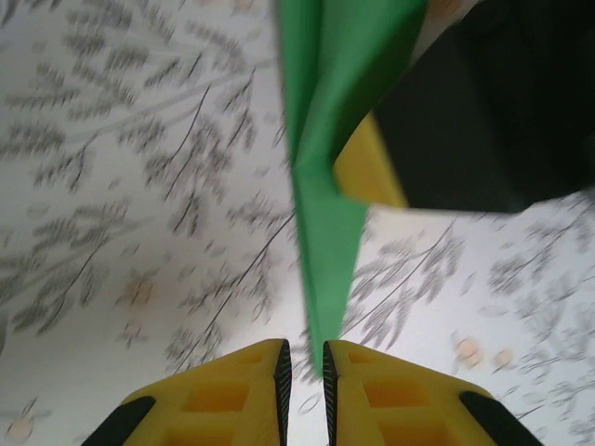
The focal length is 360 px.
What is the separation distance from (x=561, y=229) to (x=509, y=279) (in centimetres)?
3.9

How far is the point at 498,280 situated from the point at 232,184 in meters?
0.13

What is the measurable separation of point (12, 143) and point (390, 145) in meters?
0.14

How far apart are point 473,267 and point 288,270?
0.09m

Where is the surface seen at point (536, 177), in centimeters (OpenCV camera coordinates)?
(7.0, -1.4, 10.6)

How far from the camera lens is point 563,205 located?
0.596ft

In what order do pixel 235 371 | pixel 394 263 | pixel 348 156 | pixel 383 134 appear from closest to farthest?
1. pixel 235 371
2. pixel 383 134
3. pixel 348 156
4. pixel 394 263

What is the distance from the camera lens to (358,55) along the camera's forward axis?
14.9 centimetres

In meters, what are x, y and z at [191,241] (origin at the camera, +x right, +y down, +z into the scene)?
(-0.044, 0.007, 0.148)

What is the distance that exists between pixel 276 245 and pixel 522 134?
0.10 meters

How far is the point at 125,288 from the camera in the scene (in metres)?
0.14

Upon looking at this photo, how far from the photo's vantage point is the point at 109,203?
0.468 feet

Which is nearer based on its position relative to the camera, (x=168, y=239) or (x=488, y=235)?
(x=168, y=239)

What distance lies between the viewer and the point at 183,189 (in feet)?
0.49

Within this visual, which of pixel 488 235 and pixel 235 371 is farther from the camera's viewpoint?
pixel 488 235

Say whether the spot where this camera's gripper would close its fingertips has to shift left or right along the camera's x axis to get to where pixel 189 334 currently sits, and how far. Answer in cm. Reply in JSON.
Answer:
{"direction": "left", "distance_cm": 4.7}

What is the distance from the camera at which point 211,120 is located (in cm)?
15.2

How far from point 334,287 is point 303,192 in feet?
0.14

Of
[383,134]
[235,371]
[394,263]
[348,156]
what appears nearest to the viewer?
[235,371]

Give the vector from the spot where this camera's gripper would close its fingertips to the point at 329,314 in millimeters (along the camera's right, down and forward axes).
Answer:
(11, 5, 62)

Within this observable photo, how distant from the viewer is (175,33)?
0.15m

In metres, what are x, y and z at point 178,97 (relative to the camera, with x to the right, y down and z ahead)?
(-0.051, -0.053, 0.150)

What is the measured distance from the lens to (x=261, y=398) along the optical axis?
6.2 cm

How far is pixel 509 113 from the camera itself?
0.10 meters

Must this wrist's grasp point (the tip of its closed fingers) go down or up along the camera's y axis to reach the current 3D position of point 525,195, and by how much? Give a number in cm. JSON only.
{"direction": "up", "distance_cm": 4.3}

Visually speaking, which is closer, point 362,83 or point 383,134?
point 383,134

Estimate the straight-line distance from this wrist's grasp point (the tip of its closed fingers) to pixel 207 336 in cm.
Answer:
6.8
